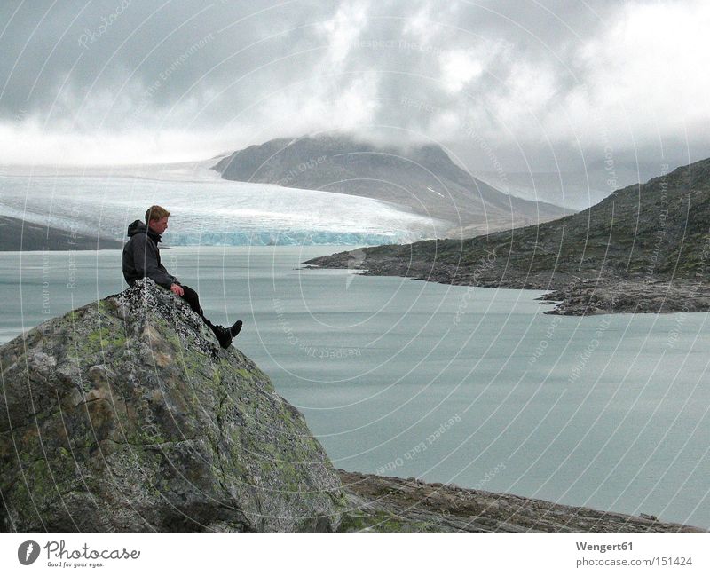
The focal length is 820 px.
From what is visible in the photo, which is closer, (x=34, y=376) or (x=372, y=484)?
(x=34, y=376)

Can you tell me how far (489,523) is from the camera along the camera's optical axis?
10672 mm

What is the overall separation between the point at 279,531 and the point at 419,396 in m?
14.7

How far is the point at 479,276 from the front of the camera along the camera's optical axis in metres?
79.5

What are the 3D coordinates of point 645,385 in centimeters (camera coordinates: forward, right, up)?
(2484, 879, -295)

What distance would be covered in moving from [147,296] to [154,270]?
0.33 m

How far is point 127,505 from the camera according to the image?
7.56 meters

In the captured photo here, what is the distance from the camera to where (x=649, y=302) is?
5319 cm

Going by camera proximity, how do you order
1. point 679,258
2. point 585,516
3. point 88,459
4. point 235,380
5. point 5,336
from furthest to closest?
1. point 679,258
2. point 5,336
3. point 585,516
4. point 235,380
5. point 88,459

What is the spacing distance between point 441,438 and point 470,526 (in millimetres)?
7178

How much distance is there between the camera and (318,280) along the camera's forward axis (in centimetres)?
7675

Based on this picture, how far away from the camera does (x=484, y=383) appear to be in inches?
970

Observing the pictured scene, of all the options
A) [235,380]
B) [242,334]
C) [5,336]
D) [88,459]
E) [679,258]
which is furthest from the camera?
[679,258]

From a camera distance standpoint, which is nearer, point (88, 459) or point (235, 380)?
point (88, 459)

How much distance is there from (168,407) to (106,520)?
1.16 metres

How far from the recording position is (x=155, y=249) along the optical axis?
8.66m

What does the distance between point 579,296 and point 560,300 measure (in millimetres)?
1796

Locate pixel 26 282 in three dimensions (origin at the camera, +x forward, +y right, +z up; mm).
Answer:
(63375, -25364, 411)

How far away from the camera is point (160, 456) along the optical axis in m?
7.61

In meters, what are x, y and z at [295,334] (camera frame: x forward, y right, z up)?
(37.75, -2.75, -2.12)

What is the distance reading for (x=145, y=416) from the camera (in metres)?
7.70

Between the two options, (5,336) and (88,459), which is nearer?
(88,459)

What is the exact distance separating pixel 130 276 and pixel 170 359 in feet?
4.07
